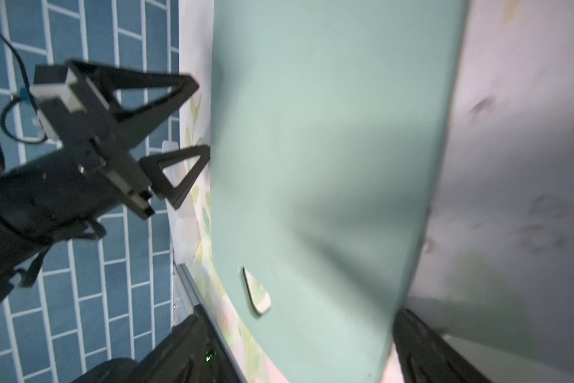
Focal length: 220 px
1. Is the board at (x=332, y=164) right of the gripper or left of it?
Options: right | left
right
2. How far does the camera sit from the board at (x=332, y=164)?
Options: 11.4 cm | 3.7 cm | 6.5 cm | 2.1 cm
11.4 cm
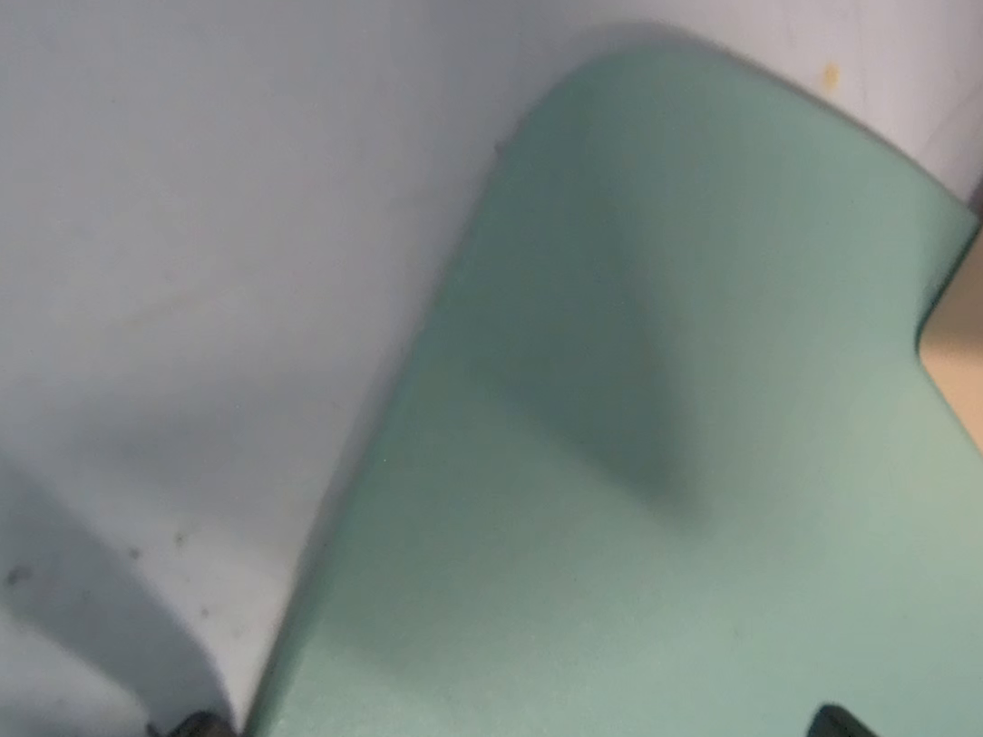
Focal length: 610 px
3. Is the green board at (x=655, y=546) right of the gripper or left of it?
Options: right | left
right
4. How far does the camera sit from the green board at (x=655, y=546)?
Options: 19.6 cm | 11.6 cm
11.6 cm
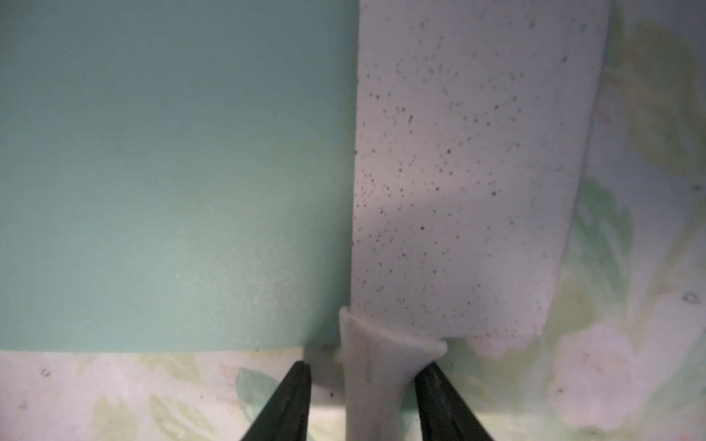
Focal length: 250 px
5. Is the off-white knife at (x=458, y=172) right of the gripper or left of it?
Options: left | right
right
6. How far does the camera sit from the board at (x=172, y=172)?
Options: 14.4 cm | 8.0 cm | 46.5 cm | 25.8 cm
8.0 cm
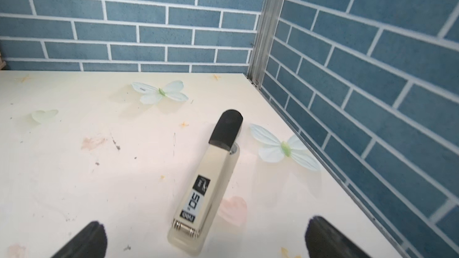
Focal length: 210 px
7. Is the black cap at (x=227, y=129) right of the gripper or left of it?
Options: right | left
right
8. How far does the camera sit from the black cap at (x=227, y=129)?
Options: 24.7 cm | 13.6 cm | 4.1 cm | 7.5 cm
24.7 cm
